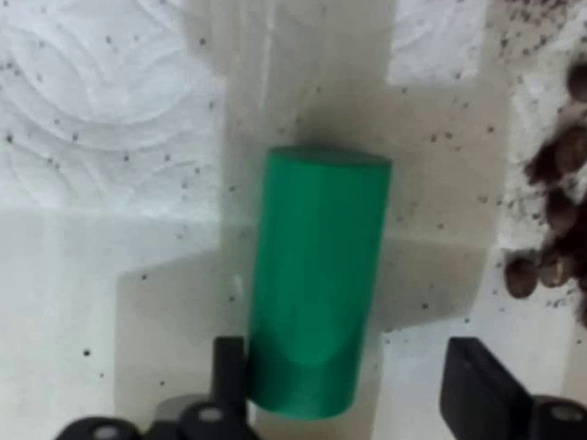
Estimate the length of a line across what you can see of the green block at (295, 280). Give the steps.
Physical size ≈ 2.8 cm
Endpoints: (251, 275), (373, 291)
Apparent size = sqrt((373 - 251)^2 + (291 - 275)^2) = 123 px
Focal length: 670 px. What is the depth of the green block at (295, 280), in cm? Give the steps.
Depth = focal length * physical size / apparent size = 670 * 2.8 / 123 = 15.3 cm
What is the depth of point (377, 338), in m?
0.181
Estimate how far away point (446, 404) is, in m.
0.163
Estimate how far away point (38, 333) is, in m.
0.178
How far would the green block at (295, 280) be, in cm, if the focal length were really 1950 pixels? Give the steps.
Depth = focal length * physical size / apparent size = 1950 * 2.8 / 123 = 44.4 cm
